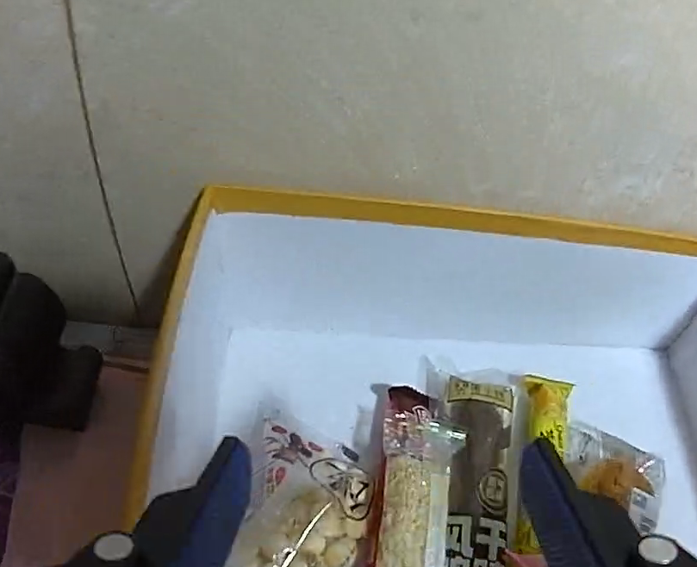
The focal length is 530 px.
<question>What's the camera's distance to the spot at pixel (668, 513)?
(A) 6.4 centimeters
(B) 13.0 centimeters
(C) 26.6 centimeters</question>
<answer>C</answer>
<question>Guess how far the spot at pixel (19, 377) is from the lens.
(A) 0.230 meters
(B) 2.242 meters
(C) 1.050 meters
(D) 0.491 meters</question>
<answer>A</answer>
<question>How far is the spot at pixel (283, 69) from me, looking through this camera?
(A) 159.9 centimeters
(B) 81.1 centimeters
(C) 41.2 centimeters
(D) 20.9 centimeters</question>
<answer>D</answer>
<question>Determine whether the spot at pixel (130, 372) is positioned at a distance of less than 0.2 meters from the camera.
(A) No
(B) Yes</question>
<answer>A</answer>
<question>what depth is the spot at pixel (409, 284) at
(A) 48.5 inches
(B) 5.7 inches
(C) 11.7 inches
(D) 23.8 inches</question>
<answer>C</answer>
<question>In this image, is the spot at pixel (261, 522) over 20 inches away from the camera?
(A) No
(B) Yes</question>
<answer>A</answer>
